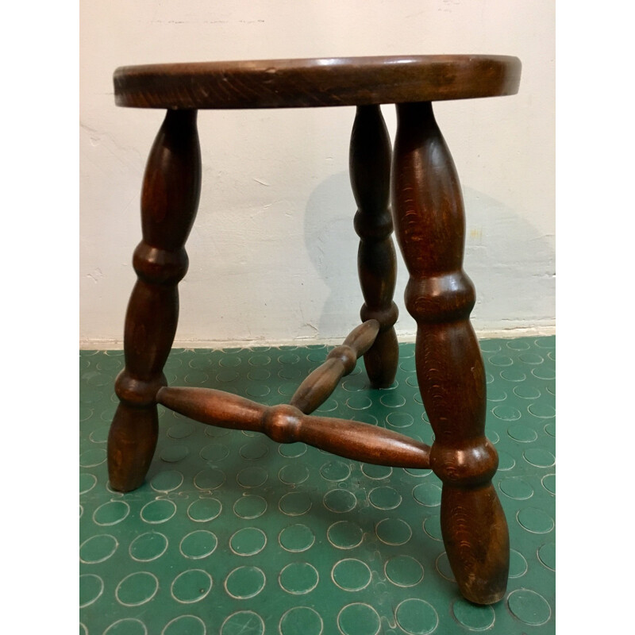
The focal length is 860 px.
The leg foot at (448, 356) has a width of 4 cm.
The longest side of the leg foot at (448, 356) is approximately 33 cm.
